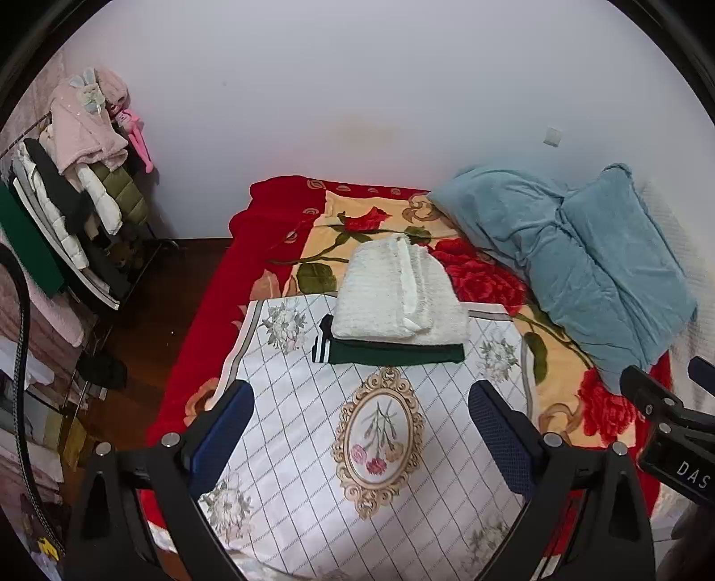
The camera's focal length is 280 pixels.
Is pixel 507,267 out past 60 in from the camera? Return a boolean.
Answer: False
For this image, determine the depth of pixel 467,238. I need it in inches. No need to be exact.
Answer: Approx. 42 in.
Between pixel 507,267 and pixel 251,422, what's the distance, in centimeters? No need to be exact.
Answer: Approx. 102 cm.
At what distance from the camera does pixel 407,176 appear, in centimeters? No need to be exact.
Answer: Approx. 124 cm.
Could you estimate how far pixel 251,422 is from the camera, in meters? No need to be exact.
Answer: Approx. 0.64 m.
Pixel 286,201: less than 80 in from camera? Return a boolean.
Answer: True
